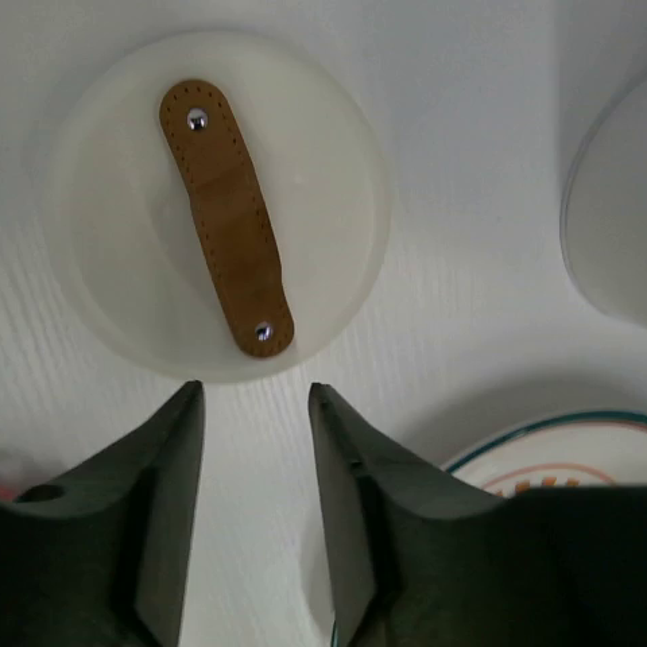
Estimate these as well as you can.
the lid width (real): 115 mm
camera depth of the lid: 174 mm
